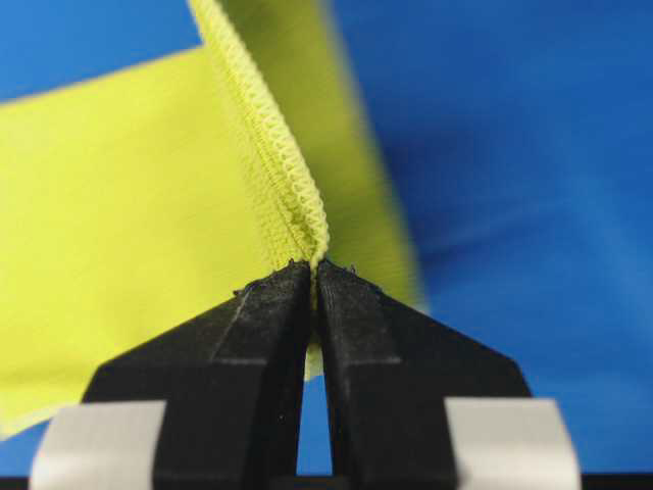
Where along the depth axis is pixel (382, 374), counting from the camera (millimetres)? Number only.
84

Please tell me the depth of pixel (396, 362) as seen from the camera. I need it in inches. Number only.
3

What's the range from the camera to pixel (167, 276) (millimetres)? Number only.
247

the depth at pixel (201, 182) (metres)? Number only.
0.25

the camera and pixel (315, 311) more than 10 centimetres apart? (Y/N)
Y

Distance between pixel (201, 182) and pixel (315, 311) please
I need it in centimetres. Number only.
12

